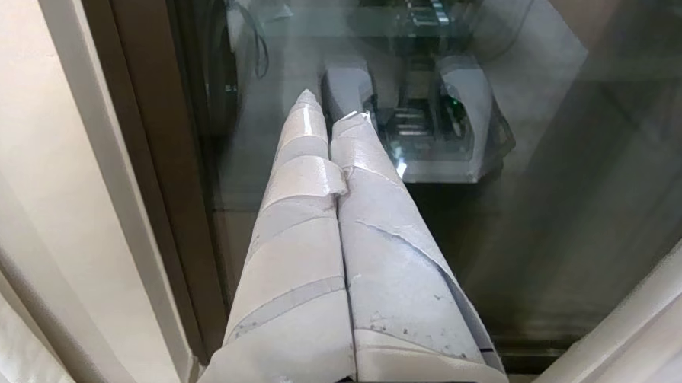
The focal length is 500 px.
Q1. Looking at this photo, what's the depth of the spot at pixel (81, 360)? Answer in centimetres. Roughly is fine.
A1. about 96 cm

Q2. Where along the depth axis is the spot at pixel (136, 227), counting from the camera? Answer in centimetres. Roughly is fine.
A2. about 74 cm

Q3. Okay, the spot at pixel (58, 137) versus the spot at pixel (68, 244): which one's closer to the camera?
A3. the spot at pixel (58, 137)

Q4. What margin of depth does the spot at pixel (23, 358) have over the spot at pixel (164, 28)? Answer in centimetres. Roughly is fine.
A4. about 14 cm

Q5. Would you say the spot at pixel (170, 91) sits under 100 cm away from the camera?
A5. yep

